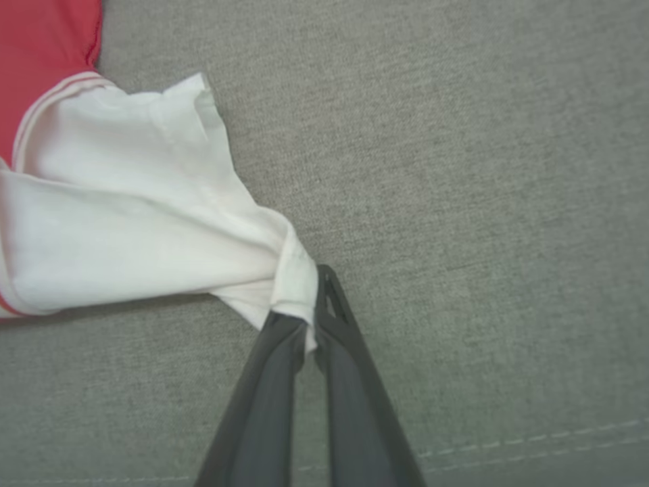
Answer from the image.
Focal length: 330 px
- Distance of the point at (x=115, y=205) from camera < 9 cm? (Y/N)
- N
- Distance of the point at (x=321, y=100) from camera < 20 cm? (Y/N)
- Y
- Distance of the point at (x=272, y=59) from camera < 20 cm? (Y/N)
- Y
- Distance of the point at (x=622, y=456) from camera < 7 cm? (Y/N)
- N
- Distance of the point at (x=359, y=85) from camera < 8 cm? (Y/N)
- N
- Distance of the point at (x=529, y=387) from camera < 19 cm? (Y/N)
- Y
